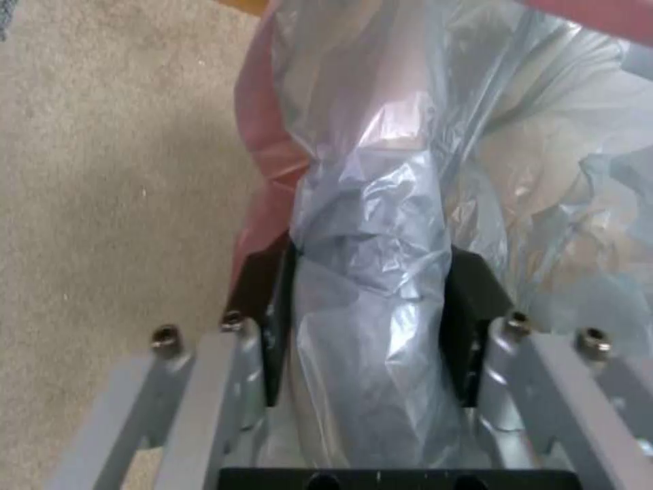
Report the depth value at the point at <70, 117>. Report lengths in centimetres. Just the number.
31.5
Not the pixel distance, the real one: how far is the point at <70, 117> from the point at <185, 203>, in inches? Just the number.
4.7
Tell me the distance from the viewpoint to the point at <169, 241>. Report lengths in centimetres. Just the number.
32.0
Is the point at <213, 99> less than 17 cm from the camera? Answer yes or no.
No.
